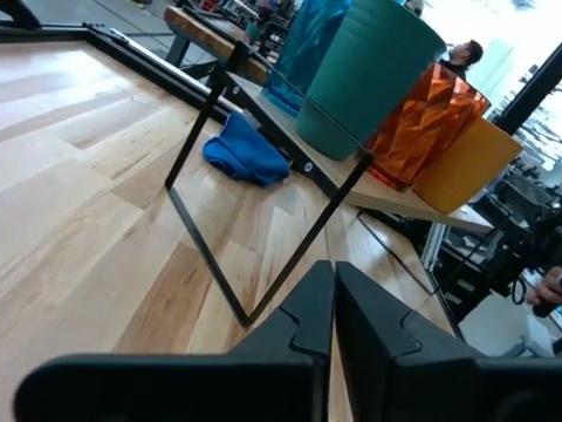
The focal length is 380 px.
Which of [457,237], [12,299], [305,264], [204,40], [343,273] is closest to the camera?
[343,273]

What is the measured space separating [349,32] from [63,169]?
29.1 centimetres

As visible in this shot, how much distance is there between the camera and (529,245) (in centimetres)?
76.7

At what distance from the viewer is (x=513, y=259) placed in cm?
80.2

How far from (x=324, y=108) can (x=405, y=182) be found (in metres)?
0.120

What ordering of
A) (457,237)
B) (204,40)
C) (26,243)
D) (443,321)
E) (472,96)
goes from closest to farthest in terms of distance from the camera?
1. (26,243)
2. (472,96)
3. (443,321)
4. (457,237)
5. (204,40)

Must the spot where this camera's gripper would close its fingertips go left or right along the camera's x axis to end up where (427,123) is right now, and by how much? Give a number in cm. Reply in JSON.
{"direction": "right", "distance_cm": 12.0}

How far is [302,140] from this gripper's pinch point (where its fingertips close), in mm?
238

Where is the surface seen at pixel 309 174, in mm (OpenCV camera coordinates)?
(23, -29, 301)

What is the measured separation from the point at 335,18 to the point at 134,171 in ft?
0.882

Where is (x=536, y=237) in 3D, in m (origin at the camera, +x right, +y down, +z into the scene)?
(0.533, 0.055, 0.752)

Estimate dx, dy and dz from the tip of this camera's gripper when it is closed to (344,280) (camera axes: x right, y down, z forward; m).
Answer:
(-0.002, -0.004, -0.020)

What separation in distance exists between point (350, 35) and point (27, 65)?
430 mm

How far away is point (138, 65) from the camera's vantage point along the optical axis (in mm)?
698

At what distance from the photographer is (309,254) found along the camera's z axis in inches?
20.04

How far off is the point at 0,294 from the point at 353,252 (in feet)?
1.479

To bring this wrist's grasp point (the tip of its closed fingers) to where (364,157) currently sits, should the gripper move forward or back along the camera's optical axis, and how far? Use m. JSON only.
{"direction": "forward", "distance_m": 0.159}

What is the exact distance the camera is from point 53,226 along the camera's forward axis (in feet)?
1.018

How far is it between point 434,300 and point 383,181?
34.0 cm

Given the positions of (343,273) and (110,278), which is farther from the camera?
(110,278)

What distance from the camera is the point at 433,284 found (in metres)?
0.671

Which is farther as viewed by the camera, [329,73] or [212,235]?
[212,235]

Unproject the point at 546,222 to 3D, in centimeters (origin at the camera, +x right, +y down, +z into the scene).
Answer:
(54.0, 2.3, 73.3)

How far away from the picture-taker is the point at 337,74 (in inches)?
12.04

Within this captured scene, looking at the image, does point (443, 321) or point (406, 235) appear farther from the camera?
point (406, 235)

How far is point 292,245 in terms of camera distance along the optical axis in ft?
1.642

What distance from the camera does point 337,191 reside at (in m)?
0.278
